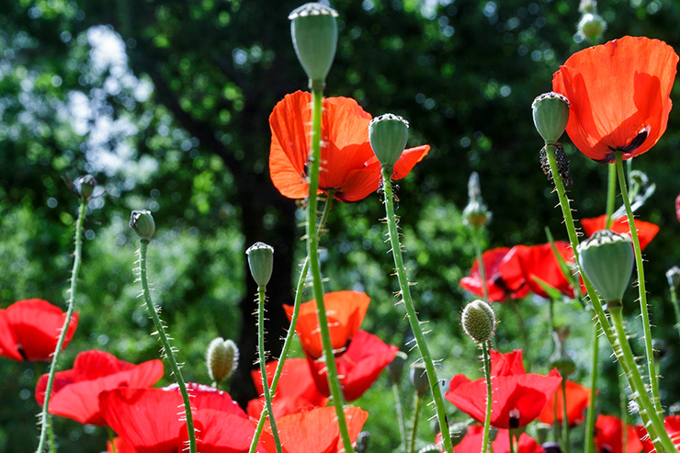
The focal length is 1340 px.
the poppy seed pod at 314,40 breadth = 1.5 cm.
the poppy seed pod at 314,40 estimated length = 2.8 cm.
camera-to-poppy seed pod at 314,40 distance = 45.3 cm.
